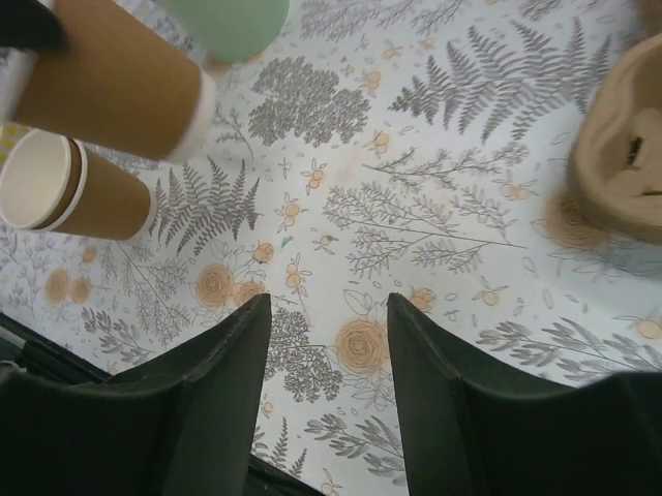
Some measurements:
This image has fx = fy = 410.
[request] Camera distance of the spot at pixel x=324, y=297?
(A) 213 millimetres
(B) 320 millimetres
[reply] B
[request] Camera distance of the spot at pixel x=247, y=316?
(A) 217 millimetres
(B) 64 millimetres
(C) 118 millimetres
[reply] C
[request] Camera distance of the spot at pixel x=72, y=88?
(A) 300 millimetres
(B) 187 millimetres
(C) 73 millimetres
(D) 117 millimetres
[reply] B
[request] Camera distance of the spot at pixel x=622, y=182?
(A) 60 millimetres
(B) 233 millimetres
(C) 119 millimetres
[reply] B
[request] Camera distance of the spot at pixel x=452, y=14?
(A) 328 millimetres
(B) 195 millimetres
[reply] A
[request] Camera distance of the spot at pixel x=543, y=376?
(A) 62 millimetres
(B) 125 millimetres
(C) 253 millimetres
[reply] C
